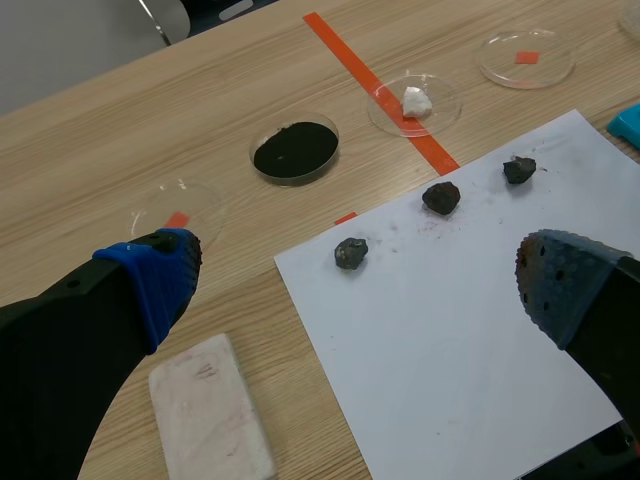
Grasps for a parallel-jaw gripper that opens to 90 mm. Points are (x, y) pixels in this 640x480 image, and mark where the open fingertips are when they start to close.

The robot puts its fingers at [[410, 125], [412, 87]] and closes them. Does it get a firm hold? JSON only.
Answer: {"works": true}

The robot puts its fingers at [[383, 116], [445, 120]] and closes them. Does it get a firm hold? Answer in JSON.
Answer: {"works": false, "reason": "slips"}

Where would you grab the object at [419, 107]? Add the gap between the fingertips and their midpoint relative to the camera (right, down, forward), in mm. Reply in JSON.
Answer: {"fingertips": [[392, 106], [442, 104]], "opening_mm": 48, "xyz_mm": [93, -141, 389]}

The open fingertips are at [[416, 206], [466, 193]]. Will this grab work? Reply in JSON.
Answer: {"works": true}

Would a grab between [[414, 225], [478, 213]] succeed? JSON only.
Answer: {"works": false, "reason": "misses"}

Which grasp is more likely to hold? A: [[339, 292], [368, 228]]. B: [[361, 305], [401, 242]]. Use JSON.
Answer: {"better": "A", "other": "misses"}

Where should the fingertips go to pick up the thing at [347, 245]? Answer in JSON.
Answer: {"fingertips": [[324, 263], [381, 251]]}

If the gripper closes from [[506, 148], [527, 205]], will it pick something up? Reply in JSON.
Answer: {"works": true}

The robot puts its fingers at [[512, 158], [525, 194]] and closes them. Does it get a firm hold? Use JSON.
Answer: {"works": true}

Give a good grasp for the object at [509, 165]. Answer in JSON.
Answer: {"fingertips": [[505, 202], [532, 150]]}

